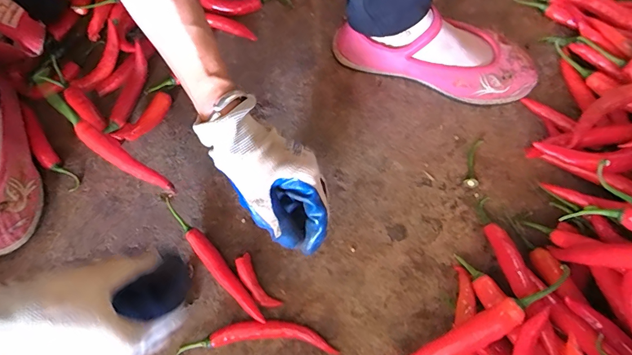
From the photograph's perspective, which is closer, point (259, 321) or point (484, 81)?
point (259, 321)

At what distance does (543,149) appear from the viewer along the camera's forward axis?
15.58 inches

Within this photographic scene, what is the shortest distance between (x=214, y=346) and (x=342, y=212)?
0.186m

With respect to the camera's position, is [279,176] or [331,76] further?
[331,76]

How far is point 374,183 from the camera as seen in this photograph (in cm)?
42.7

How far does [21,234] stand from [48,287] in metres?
0.188

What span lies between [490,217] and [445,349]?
0.152 metres

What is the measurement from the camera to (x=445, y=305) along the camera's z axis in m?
0.389

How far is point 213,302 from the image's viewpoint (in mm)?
387

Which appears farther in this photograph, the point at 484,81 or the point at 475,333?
the point at 484,81

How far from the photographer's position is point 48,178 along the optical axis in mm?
420

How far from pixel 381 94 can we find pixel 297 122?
108 mm

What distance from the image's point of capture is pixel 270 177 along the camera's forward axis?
31.3cm

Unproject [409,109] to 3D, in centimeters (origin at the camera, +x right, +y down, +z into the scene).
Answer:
(11.1, -8.3, 45.3)

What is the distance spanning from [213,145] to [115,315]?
5.86 inches

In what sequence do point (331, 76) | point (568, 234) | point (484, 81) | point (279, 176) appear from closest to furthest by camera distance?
1. point (279, 176)
2. point (568, 234)
3. point (484, 81)
4. point (331, 76)

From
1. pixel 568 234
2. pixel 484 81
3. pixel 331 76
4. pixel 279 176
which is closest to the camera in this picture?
pixel 279 176

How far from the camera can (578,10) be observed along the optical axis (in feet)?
1.489

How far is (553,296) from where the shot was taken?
0.349 metres

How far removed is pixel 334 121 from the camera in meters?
0.448

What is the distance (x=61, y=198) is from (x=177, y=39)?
9.70 inches

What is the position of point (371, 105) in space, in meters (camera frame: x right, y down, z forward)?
(0.066, -0.087, 0.452)

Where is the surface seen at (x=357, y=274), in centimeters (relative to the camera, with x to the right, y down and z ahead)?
(4.2, 10.1, 39.8)
